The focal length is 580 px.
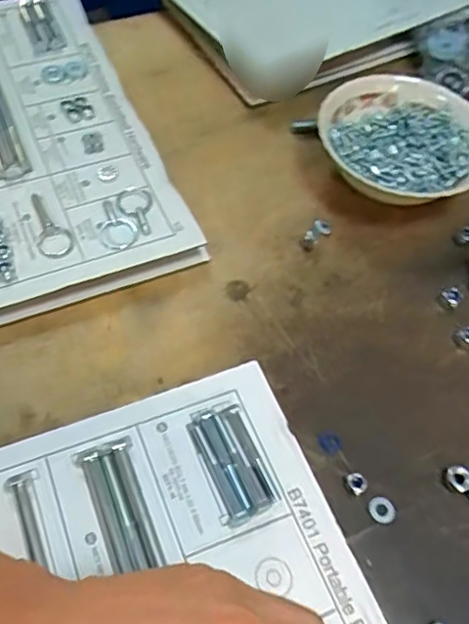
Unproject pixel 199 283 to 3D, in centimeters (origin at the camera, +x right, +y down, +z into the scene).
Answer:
(-2.9, -2.3, 47.7)

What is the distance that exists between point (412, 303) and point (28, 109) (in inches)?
15.32

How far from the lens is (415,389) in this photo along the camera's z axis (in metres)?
0.45

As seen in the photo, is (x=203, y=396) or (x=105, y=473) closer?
(x=105, y=473)

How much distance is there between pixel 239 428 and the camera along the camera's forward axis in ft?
1.32

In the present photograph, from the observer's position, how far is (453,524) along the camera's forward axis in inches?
15.58

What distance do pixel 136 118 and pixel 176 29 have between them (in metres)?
0.17

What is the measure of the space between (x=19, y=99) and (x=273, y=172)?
254 mm

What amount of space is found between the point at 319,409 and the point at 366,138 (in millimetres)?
271

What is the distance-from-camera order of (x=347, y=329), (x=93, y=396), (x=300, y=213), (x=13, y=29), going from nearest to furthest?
(x=93, y=396) < (x=347, y=329) < (x=300, y=213) < (x=13, y=29)

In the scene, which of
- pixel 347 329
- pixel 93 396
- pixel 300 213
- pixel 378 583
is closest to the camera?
pixel 378 583

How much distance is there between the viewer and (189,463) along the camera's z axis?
394 millimetres

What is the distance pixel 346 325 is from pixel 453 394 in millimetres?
92

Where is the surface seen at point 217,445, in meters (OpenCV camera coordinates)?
(-0.012, 0.091, 0.398)

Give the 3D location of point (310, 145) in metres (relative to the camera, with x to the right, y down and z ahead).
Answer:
(0.073, -0.163, 0.578)

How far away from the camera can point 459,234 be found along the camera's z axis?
529 millimetres

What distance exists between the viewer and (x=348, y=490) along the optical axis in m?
0.40

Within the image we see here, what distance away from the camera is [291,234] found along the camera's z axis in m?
0.52

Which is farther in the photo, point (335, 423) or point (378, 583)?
point (335, 423)

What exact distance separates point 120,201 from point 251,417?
0.21 metres

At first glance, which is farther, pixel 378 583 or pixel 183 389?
pixel 183 389

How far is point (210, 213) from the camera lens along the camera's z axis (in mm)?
516

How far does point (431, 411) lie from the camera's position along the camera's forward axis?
17.36 inches
